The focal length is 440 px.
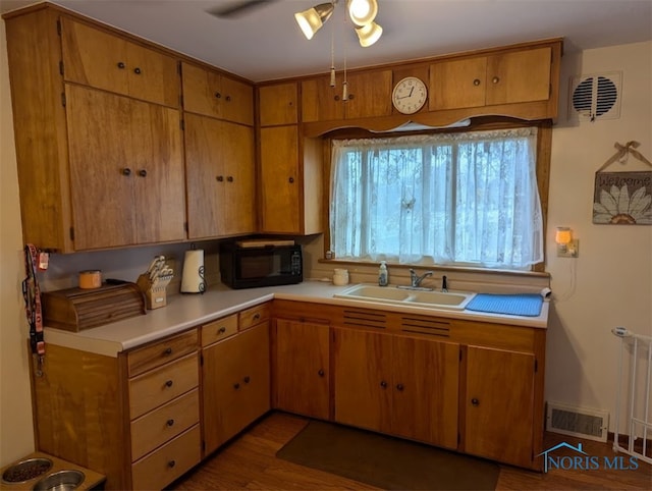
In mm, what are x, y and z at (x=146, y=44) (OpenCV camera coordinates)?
(-996, -1114, 2453)

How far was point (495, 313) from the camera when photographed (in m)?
2.46

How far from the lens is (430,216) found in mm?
3102

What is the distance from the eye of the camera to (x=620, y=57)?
101 inches

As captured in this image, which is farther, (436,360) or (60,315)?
(436,360)

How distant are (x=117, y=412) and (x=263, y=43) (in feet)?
6.74

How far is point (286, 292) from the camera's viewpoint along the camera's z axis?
9.97 feet

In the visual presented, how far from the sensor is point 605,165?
2.65 metres

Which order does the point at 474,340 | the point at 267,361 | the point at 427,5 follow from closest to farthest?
the point at 427,5
the point at 474,340
the point at 267,361

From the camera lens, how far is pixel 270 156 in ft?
10.9

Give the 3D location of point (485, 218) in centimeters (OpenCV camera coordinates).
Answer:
(105, -18, 293)

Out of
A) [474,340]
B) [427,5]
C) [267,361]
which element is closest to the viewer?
[427,5]

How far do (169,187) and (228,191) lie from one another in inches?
21.4

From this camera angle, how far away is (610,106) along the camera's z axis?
261cm

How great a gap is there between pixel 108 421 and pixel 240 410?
0.88m

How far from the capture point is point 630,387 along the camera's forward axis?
268cm

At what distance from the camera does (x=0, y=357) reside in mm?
2184

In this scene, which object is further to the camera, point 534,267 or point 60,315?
point 534,267

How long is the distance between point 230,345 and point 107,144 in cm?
131

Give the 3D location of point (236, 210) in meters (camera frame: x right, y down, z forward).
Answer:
(-0.65, -0.26, 3.22)

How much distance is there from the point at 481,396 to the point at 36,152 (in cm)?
263

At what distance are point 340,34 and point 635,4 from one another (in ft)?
4.48

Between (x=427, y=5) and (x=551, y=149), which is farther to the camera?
(x=551, y=149)
